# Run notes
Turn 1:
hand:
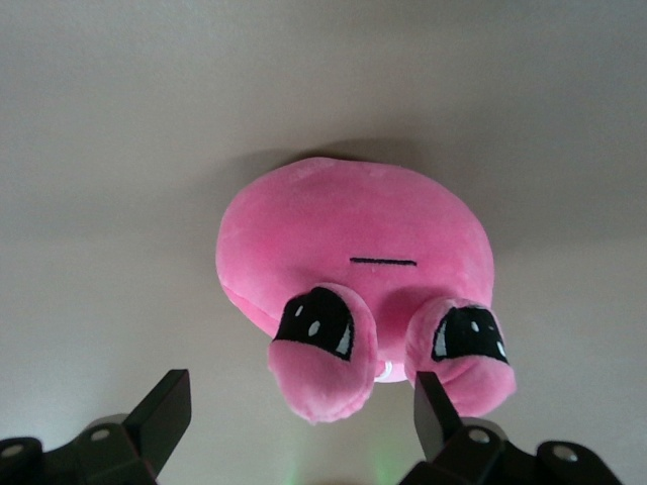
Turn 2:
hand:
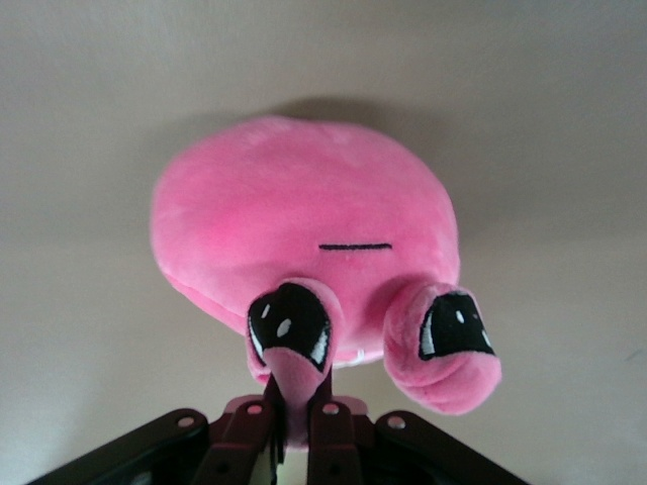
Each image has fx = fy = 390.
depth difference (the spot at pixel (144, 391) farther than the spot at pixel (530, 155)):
14.8 cm
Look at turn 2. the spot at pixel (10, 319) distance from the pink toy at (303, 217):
37.3 cm
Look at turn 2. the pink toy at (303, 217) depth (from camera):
19.8 cm
